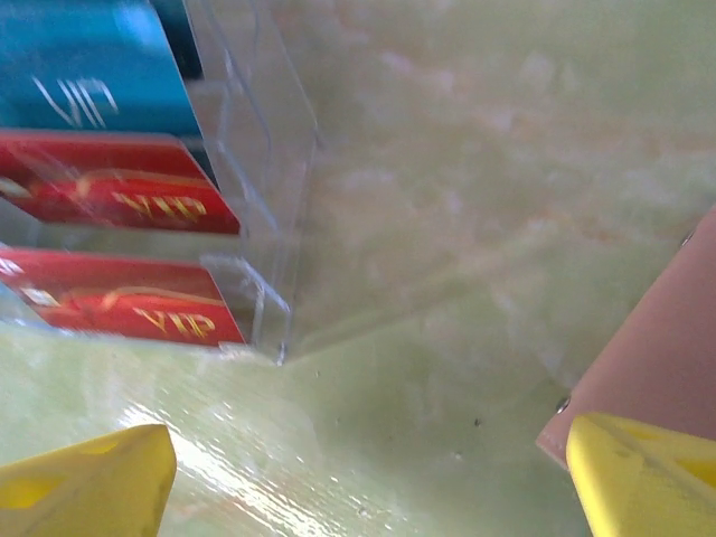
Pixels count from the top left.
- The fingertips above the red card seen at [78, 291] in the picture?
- No.
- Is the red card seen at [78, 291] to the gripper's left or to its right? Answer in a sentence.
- With the gripper as reference, the red card seen at [78, 291] sits to the left.
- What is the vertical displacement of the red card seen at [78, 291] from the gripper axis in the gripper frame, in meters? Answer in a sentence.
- Measured in the wrist cam image, the red card seen at [78, 291]'s vertical distance from the end effector's aim line is 0.002 m up.
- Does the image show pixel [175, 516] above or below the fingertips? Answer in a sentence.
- In the image, pixel [175, 516] is below the fingertips.
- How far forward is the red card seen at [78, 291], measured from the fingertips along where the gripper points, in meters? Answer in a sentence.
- For the fingertips to be even with the red card seen at [78, 291], the arm must advance 0.064 m.
